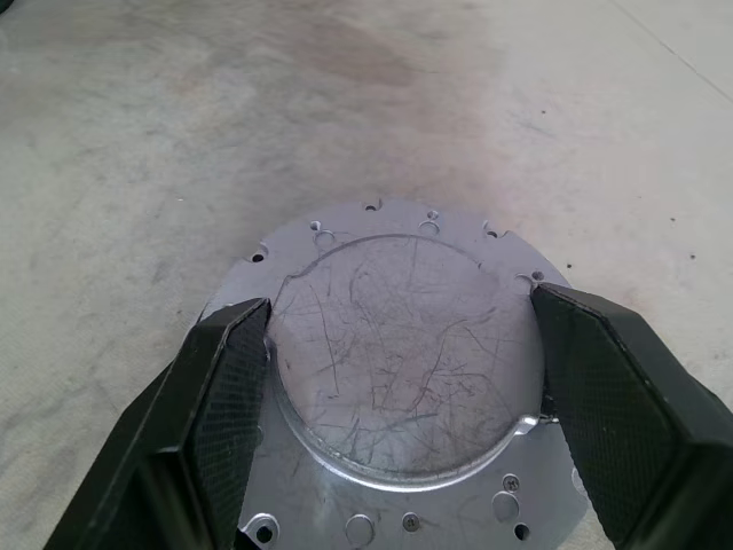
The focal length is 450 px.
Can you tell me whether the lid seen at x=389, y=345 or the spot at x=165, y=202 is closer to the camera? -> lid seen at x=389, y=345
